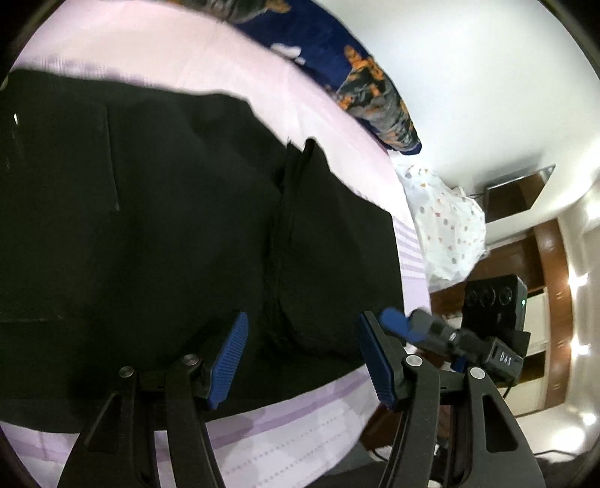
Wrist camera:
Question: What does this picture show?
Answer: A wide-angle view of a black garment lying on a bed with a pale striped sheet, with black and blue gripper fingers in front and a room with bright lights to the right.

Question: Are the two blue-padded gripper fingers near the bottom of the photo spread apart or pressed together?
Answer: They are spread apart.

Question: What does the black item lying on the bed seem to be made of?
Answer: It seems to be made of fabric.

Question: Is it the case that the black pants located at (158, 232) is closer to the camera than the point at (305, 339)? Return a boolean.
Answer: true

